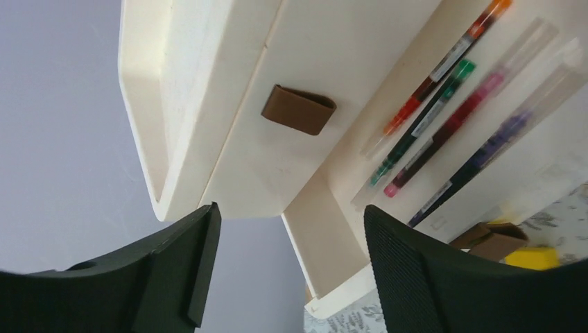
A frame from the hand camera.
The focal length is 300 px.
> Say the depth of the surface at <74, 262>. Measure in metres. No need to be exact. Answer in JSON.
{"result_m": 0.36}
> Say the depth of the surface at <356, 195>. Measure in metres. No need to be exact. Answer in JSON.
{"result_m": 0.28}
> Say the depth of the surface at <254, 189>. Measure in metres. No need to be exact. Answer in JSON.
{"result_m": 0.22}
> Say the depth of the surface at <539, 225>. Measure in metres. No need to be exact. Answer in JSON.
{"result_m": 0.23}
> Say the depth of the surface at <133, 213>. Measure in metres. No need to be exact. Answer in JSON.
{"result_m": 0.40}
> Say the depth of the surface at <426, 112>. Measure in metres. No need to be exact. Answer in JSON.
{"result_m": 0.21}
